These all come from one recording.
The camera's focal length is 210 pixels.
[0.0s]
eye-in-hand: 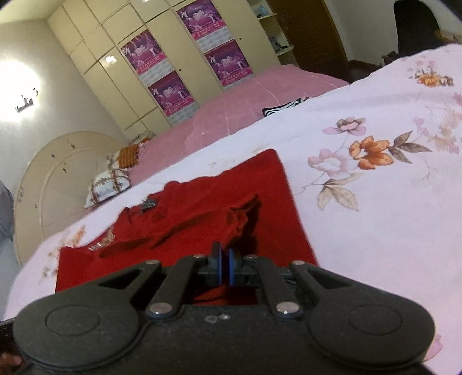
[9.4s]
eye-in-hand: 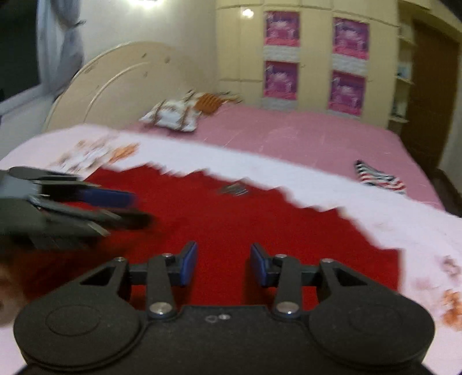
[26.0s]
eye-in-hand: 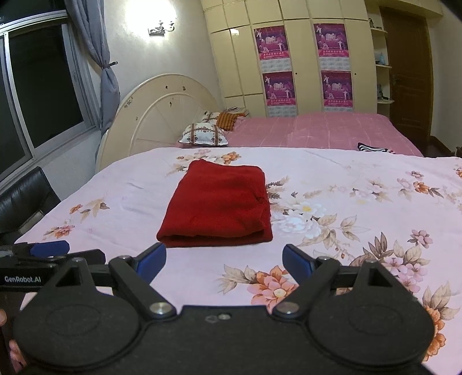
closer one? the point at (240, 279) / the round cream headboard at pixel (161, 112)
point at (240, 279)

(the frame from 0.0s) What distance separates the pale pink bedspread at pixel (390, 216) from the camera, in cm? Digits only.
15

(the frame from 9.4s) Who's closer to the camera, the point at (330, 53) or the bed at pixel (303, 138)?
bed at pixel (303, 138)

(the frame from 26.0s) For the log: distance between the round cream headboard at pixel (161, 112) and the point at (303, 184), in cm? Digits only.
160

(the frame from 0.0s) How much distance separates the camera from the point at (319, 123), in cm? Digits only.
29

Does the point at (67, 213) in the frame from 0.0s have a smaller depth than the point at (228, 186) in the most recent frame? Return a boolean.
false

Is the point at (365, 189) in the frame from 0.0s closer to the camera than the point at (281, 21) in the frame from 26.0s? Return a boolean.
true

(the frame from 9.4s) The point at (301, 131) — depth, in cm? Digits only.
118

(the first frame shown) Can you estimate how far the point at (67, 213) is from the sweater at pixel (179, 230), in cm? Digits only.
162

